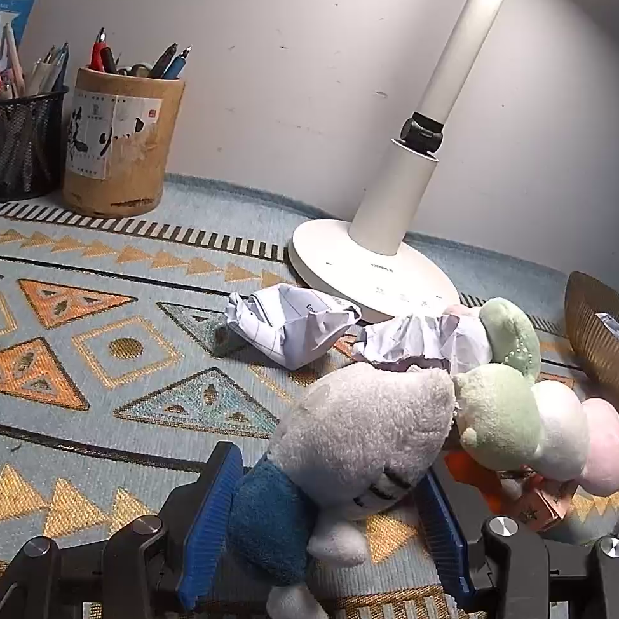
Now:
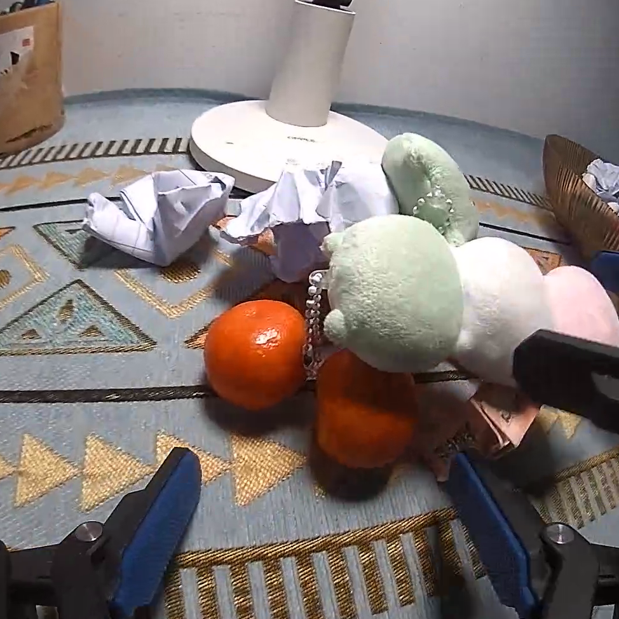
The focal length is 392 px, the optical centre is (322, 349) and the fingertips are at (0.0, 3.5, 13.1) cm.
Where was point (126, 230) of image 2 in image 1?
[265, 333]
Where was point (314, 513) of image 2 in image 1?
[424, 570]
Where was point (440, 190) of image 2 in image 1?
[525, 348]
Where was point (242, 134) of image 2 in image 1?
[337, 256]
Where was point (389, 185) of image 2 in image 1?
[488, 339]
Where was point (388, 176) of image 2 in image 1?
[488, 332]
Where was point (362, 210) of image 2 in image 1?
[471, 356]
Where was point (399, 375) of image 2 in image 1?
[496, 471]
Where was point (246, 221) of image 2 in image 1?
[377, 349]
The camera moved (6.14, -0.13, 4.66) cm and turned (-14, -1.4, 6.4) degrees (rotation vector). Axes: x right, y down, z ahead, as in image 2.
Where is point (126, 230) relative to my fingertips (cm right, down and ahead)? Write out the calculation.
Same point in image 1: (265, 333)
Lens distortion: too large to triangulate
Estimated depth ≈ 16.0 cm
Right of the camera ≈ -9.2 cm
Down from the camera ≈ -5.6 cm
From the fingertips = (right, down, depth) - fingertips = (-9.2, -5.6, 16.0) - (0.0, 3.5, 13.1) = (-9.2, -9.1, 2.9) cm
Is that point where the fingertips would close? no
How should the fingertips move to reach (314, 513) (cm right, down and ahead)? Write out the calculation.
Same point in image 1: (424, 570)
Lens distortion: too large to triangulate
Estimated depth ≈ 12.4 cm
Right of the camera ≈ -0.3 cm
Down from the camera ≈ 5.5 cm
From the fingertips = (right, down, depth) - fingertips = (-0.3, 5.5, 12.4) - (0.0, 3.5, 13.1) = (-0.3, 2.0, -0.7) cm
Is that point where the fingertips would close? no
